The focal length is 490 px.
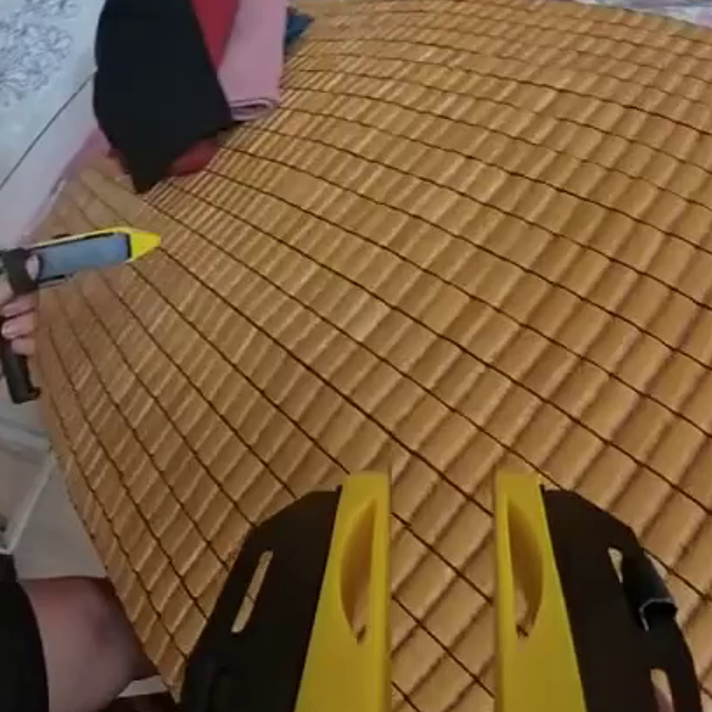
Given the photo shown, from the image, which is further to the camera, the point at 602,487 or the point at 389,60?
the point at 389,60

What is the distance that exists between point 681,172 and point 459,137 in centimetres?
19.1

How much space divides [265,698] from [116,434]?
0.450m

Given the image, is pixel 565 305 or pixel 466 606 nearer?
pixel 466 606

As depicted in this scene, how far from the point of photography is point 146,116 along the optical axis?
0.597 meters

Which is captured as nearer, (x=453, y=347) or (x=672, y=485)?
(x=672, y=485)

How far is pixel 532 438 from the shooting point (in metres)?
0.265

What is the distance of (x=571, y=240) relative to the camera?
31.7 centimetres

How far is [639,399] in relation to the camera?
24.6cm

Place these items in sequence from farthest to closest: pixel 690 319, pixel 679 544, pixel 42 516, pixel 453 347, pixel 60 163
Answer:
pixel 42 516
pixel 60 163
pixel 453 347
pixel 690 319
pixel 679 544

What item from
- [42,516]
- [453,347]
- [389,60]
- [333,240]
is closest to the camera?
[453,347]

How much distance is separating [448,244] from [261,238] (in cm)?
19.2

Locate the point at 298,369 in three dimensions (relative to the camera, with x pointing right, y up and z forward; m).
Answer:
(-0.044, -0.010, 0.372)

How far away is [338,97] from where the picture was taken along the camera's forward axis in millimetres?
537

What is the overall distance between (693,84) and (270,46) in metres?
0.496

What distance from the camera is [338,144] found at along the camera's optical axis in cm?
48.8

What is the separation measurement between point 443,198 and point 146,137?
1.429 feet

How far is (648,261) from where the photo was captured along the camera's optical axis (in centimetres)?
28.3

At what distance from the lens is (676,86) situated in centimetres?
34.4

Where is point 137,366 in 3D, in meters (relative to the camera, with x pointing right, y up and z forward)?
(-0.219, -0.003, 0.478)

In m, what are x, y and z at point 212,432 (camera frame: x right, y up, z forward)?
(-0.116, -0.058, 0.387)

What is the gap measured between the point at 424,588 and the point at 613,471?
12.6 cm

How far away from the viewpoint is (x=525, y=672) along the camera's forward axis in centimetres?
5.8
